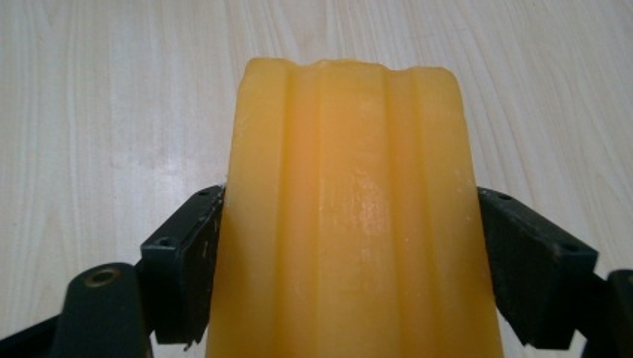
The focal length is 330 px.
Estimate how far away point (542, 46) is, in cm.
24.1
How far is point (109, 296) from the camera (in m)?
0.056
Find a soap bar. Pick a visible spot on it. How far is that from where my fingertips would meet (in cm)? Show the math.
Where the fingertips would meet: at (341, 197), depth ≈ 11.2 cm
Soap bar: at (353, 276), depth ≈ 7.7 cm
Ahead = object depth − fingertip depth = 7.7 − 11.2 = -3.5 cm
Right of the fingertips ≈ 0.0 cm
Down from the fingertips ≈ 1.7 cm
Distance = √(ahead² + right² + down²) = √((-3.5)² + 0.0² + 1.7²) = 3.9 cm
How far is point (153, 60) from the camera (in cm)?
22.5
